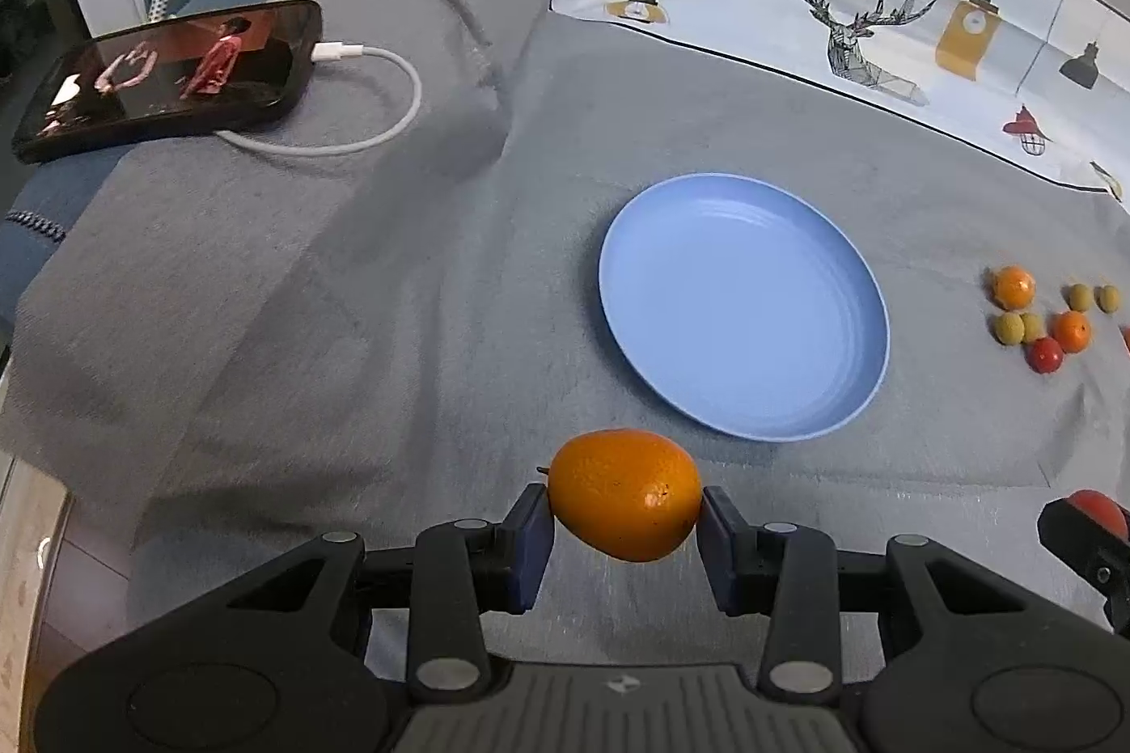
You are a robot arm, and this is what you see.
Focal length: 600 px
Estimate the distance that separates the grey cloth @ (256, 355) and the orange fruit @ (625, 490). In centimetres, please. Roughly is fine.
14 centimetres

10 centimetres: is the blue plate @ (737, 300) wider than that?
Yes

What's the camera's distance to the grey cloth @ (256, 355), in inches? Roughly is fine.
7 inches

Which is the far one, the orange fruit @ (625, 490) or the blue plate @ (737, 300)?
The blue plate

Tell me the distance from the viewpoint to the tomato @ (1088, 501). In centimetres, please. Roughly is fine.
15 centimetres

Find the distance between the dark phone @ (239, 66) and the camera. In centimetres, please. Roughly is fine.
18 centimetres

